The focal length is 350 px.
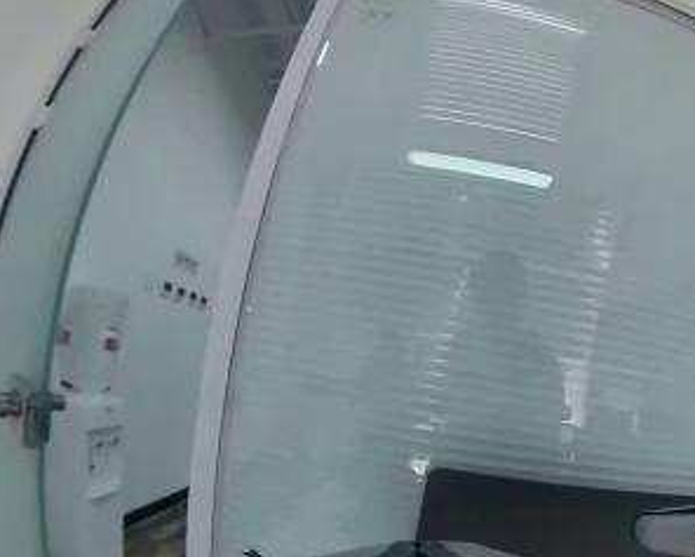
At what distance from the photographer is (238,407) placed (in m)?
0.622

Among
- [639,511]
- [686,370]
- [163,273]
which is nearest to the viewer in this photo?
[639,511]

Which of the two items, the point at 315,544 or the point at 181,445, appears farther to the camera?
the point at 181,445

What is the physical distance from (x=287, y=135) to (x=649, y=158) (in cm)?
79.0

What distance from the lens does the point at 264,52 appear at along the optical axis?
271.0 centimetres

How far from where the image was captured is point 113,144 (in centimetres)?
161.3

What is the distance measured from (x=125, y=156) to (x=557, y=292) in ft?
6.472

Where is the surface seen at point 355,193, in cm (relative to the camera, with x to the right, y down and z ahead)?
(1.4, -16.4, 70.3)

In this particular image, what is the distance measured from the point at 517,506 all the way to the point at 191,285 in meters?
2.437

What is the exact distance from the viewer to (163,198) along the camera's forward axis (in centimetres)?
206.2

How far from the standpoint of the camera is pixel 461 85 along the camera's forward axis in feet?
2.444

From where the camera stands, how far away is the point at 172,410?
2.318 m

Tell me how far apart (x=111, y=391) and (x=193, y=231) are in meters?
1.214

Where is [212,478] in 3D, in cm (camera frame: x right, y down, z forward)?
(-26.4, 35.2, 58.1)

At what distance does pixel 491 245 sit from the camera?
24.85 inches

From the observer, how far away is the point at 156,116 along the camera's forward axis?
6.147ft

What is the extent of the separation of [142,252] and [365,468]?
1.878m

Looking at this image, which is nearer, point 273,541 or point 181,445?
point 273,541

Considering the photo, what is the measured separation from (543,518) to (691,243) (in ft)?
2.187

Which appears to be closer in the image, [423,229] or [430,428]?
[430,428]

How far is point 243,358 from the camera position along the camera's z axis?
0.646 metres

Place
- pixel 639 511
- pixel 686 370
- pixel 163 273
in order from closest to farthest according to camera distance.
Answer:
pixel 639 511 → pixel 686 370 → pixel 163 273

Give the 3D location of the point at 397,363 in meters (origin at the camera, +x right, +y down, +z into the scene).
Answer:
(0.086, 0.145, 0.599)
